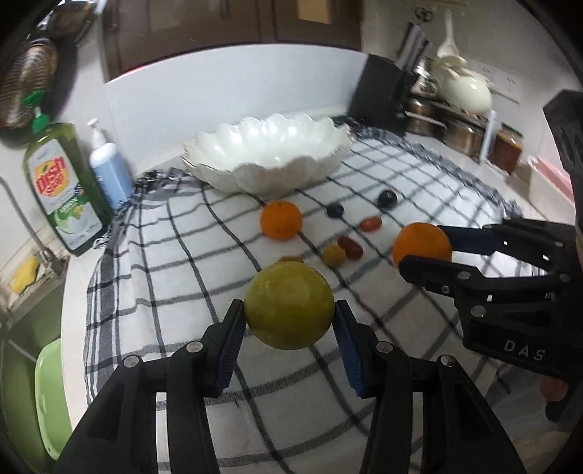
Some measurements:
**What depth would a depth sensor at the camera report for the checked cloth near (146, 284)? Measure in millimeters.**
About 214 millimeters.

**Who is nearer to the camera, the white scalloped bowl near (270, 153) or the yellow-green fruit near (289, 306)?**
The yellow-green fruit.

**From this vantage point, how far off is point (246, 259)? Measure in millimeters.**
About 235 millimeters.

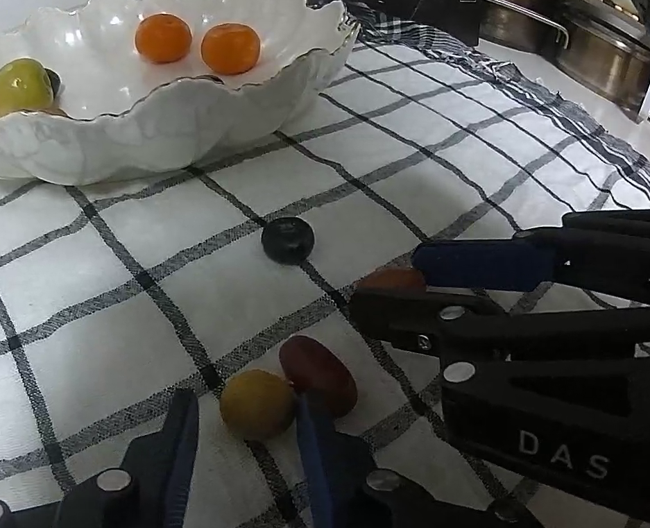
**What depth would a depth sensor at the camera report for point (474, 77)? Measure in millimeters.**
About 386 millimeters.

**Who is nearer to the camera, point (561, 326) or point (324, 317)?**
Point (561, 326).

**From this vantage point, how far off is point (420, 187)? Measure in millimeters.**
About 232 millimeters.

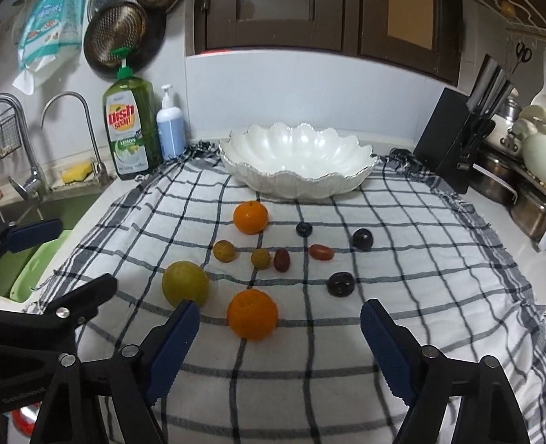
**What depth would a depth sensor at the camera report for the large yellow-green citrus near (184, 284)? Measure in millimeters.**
About 206 millimeters.

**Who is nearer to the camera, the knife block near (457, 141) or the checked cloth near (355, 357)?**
The checked cloth.

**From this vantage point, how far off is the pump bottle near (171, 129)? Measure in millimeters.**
About 462 millimeters.

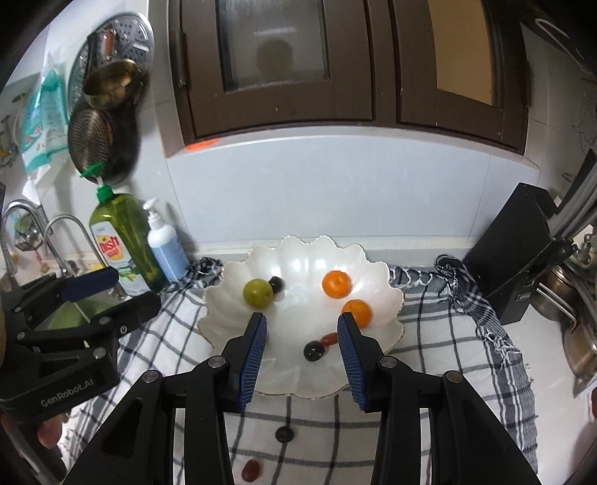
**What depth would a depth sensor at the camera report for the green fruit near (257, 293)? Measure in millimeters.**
About 352 millimeters.

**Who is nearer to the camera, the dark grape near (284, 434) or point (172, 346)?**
The dark grape near (284, 434).

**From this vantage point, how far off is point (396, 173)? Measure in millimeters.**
About 341 millimeters.

